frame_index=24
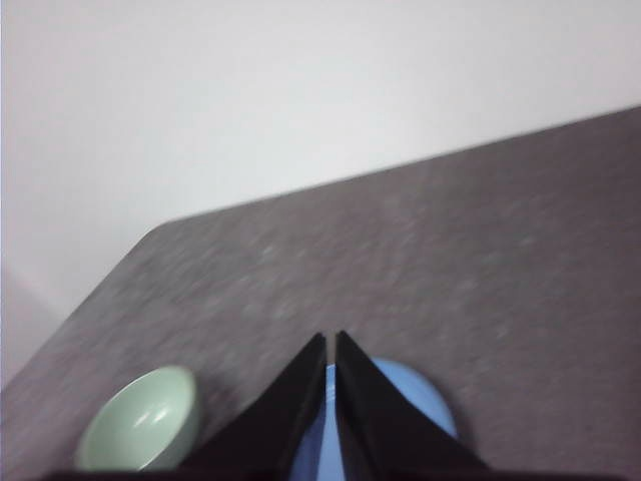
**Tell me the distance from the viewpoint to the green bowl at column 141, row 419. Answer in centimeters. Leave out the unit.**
54.1

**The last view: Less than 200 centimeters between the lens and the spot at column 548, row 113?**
yes

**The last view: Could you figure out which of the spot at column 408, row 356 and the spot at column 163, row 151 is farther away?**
spot at column 163, row 151

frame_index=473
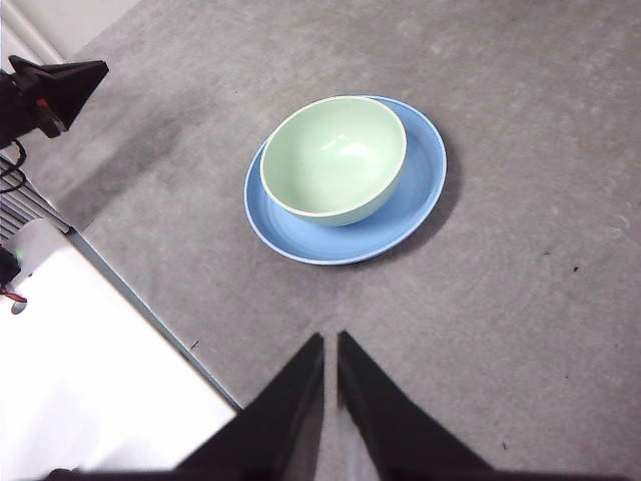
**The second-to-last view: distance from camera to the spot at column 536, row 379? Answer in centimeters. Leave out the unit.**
39.2

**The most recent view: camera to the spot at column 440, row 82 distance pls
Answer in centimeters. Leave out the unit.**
49.3

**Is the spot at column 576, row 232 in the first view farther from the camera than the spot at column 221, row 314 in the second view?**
yes

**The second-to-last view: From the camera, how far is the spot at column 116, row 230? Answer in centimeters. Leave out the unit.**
113.4

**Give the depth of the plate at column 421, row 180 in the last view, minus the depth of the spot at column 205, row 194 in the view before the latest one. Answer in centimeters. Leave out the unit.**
-56.0

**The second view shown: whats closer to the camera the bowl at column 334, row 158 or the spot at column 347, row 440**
spot at column 347, row 440

